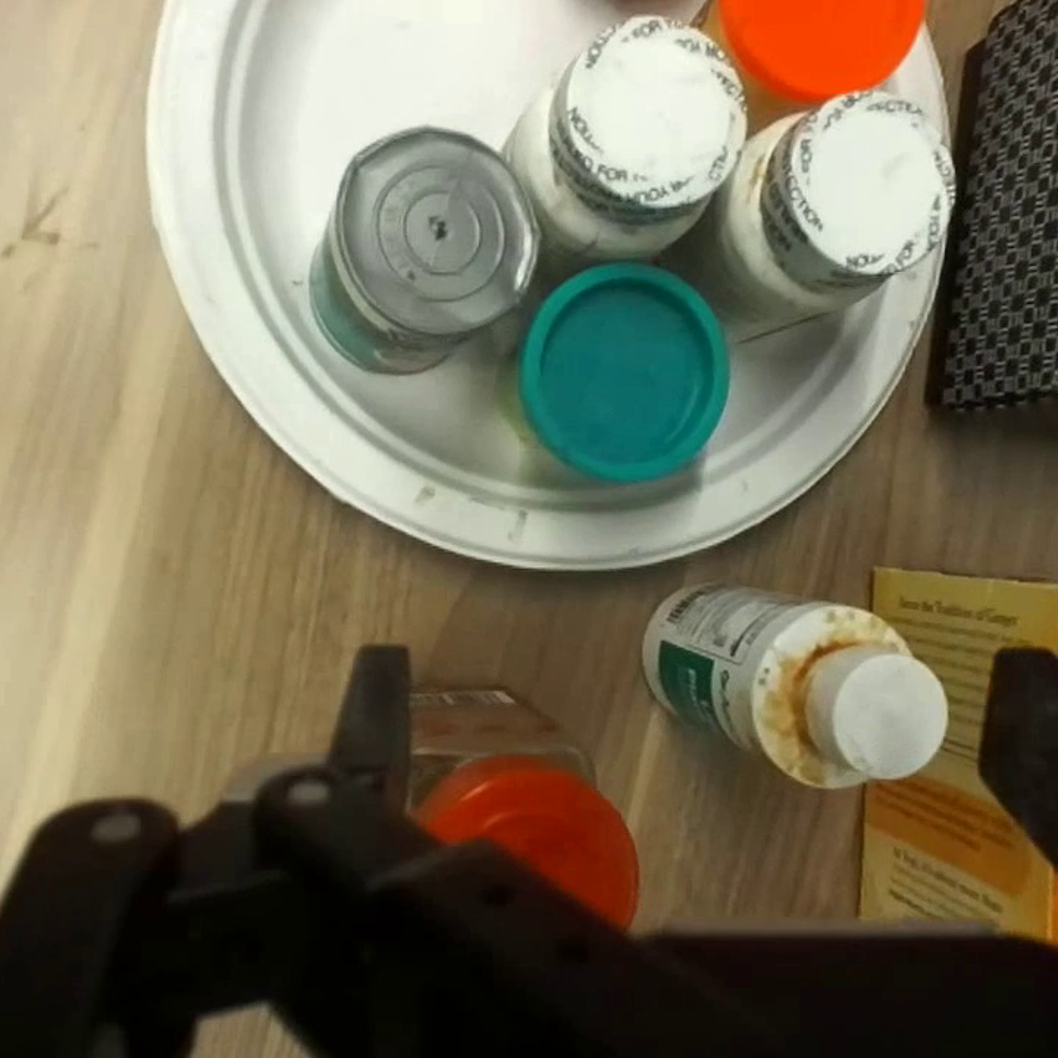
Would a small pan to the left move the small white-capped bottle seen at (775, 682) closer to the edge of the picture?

yes

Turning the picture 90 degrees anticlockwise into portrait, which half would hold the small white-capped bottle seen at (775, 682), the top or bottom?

top

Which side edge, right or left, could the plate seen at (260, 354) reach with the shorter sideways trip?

left

